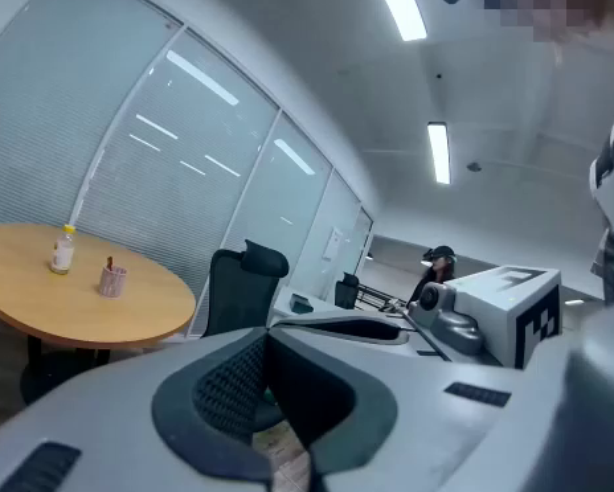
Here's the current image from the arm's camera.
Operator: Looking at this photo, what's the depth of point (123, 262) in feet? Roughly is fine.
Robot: 3 feet from the camera.
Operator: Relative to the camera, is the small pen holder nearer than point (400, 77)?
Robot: yes
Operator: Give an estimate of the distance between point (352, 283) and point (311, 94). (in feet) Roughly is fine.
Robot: It comes to 9 feet.
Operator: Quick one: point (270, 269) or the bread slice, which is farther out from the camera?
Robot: This image doesn't seem to have a bread slice in it.
